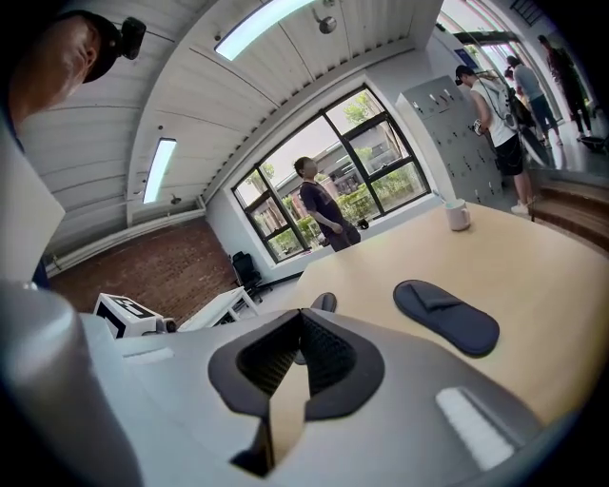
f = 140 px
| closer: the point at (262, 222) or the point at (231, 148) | point at (231, 148) |
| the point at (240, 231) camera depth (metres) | 3.14 |
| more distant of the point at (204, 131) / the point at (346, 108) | point at (346, 108) |
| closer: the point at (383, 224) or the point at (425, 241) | point at (425, 241) |
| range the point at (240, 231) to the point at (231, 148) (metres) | 1.76 |
